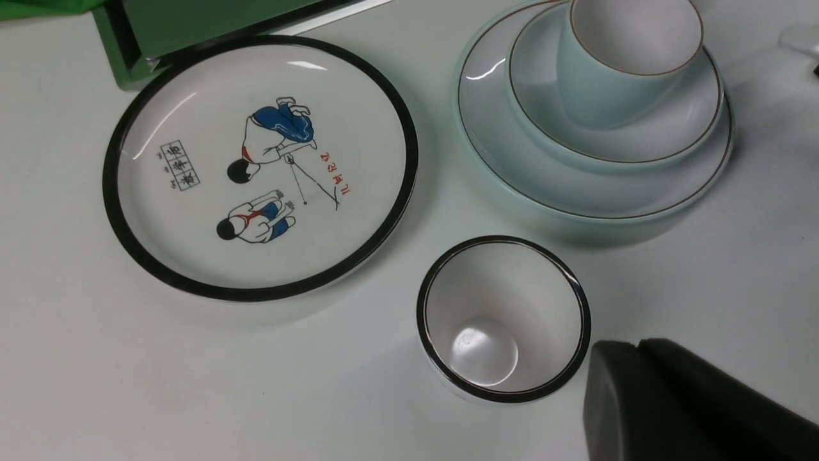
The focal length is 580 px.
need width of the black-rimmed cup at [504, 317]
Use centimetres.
The breadth of the black-rimmed cup at [504, 317] is about 7.8 centimetres.
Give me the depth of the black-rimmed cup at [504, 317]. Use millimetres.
Seen from the camera, the black-rimmed cup at [504, 317] lies at a depth of 319 millimetres.
